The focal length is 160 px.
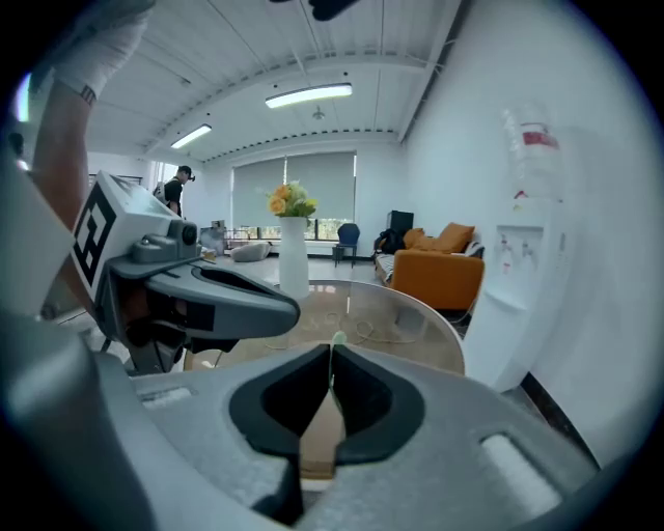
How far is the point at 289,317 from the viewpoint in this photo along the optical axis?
0.358 ft

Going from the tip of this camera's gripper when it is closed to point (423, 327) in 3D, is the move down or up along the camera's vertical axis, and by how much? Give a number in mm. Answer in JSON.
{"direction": "down", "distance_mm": 127}

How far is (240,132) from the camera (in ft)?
8.44

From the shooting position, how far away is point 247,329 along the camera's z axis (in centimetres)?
9.3

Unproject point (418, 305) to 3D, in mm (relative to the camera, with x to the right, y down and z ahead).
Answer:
(270, 125, 451)

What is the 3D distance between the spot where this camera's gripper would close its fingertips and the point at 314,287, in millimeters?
519

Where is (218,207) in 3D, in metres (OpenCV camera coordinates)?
(-3.341, -1.690, 3.827)

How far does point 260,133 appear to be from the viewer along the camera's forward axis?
278.3cm

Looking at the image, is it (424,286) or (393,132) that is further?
(393,132)

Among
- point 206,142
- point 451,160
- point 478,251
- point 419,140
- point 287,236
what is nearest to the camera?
point 287,236

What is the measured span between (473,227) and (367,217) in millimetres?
2652

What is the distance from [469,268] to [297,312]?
1279mm

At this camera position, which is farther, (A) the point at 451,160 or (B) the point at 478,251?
(A) the point at 451,160

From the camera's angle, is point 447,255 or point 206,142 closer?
point 447,255

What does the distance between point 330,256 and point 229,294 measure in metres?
3.73

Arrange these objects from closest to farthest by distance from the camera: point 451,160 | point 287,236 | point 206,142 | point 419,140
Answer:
point 287,236 < point 451,160 < point 419,140 < point 206,142

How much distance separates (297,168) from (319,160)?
58.7 cm

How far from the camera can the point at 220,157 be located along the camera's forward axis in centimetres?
343.9

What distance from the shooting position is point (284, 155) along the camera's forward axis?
342.5cm

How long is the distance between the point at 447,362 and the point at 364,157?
3998mm

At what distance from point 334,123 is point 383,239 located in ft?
9.12

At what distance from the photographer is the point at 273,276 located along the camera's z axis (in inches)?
95.78

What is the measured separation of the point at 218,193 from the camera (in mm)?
3721

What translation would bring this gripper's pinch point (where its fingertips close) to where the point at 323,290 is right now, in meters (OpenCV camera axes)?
(-0.032, 0.047, 0.508)

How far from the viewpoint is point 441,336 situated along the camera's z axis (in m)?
0.32

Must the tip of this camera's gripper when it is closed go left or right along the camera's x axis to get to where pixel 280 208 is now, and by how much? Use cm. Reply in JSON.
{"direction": "left", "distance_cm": 11.5}

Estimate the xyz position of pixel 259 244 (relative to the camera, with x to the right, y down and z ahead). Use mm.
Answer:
(-1653, -488, 3341)
